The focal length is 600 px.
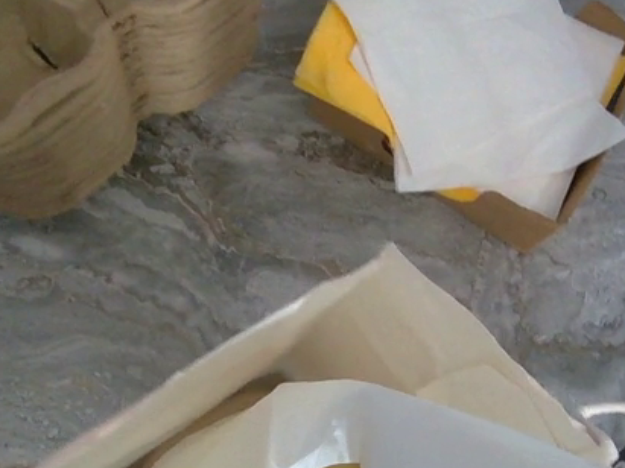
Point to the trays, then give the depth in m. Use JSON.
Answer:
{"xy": [40, 44], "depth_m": 0.337}

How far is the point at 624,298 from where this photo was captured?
1.522 feet

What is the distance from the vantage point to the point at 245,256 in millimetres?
420

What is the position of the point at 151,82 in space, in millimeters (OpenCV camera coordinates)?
(-96, -91, 372)

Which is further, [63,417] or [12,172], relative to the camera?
[63,417]

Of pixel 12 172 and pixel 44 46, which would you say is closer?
pixel 12 172

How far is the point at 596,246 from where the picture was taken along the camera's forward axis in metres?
0.477

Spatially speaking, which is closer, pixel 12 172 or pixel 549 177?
pixel 12 172

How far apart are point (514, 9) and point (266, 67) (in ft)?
0.680

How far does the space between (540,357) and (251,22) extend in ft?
1.021

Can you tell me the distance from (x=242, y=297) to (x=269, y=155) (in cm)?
11.1

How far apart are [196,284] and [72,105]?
0.150m

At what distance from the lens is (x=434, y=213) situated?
0.460 metres

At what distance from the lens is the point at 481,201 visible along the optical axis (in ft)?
1.409

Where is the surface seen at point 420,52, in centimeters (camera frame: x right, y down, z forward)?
(7.9, -13.2, 43.8)

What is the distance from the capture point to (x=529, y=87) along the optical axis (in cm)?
46.4

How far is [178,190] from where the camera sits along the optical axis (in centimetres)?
42.9

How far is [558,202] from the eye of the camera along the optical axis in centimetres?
44.1
